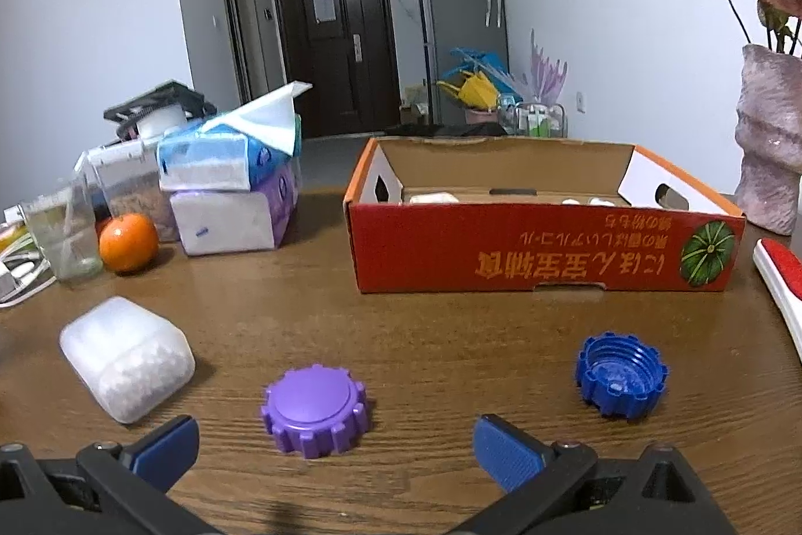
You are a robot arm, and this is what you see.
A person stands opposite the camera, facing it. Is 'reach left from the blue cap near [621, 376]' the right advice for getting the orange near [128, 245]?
no
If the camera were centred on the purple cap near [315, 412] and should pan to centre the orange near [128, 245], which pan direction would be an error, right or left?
right
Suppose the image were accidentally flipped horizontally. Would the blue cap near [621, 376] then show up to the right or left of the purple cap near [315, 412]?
left
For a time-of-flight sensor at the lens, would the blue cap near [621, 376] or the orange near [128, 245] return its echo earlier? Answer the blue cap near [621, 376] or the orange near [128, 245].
the blue cap
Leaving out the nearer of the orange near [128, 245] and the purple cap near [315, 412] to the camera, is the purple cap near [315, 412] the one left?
no
